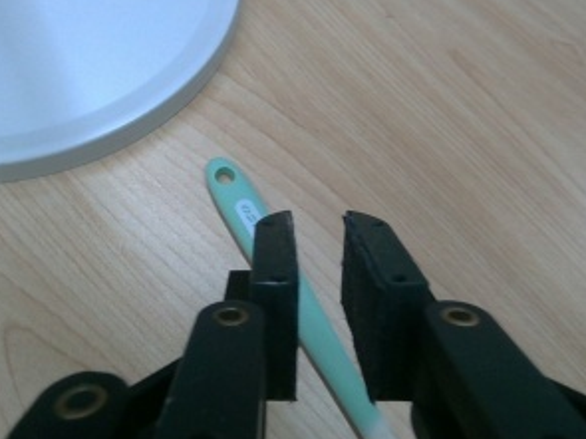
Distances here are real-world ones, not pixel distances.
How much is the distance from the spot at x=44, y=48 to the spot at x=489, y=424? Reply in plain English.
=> The distance is about 189 mm.
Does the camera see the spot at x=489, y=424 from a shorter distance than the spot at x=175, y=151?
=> Yes.
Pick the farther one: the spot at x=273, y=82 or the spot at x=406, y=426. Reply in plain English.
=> The spot at x=273, y=82.
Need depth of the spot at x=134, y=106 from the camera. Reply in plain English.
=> It's 162 mm away.
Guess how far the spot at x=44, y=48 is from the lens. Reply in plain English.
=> Depth: 165 mm.
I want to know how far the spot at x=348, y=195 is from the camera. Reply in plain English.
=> The depth is 176 mm.
